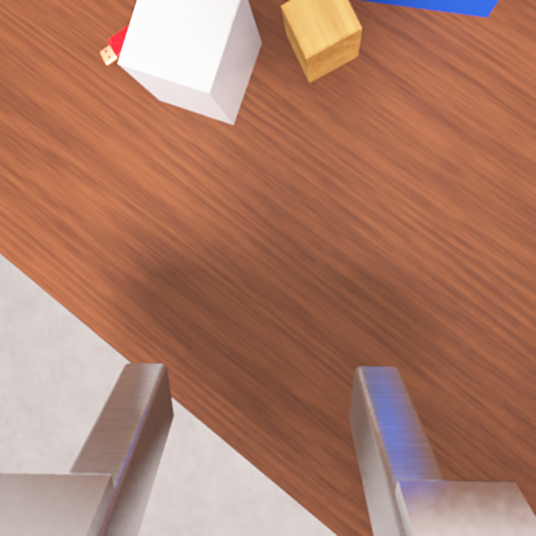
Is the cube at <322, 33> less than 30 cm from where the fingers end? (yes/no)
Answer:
Yes.
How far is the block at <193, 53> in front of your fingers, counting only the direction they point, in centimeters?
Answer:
8.7 cm.
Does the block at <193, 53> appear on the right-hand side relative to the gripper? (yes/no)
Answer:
No.
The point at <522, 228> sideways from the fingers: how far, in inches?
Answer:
Right: 4.6 in.
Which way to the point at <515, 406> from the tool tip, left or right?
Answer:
Right.
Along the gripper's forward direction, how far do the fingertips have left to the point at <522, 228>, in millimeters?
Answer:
80 mm.
